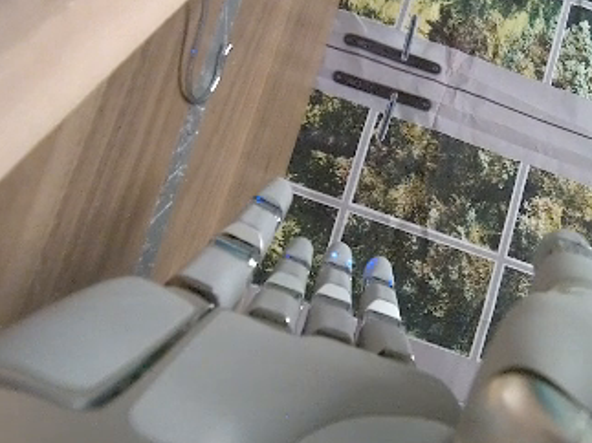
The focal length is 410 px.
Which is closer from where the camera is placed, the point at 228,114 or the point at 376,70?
the point at 228,114

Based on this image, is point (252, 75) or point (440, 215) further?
point (440, 215)

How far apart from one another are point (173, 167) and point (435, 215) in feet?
1.08

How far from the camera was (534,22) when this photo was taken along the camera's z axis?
18.44 inches

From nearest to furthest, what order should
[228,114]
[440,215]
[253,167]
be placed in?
1. [228,114]
2. [253,167]
3. [440,215]

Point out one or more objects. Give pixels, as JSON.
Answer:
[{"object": "pale wooden stick", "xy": [10, 70]}]

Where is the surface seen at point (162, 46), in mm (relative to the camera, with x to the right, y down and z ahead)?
(-48, -61, 167)

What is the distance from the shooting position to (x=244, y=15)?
9.24 inches

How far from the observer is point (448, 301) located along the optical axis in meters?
0.44

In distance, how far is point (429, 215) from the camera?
452 millimetres

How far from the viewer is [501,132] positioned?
454 mm

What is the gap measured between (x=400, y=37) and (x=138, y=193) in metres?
0.41

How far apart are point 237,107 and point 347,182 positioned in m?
0.23

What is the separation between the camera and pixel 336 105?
0.48 m

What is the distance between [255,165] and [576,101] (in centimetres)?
39.9

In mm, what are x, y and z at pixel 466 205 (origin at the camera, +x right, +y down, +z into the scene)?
(201, -17, 447)

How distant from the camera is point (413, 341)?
43.7cm

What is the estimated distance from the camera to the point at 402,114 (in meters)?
0.47
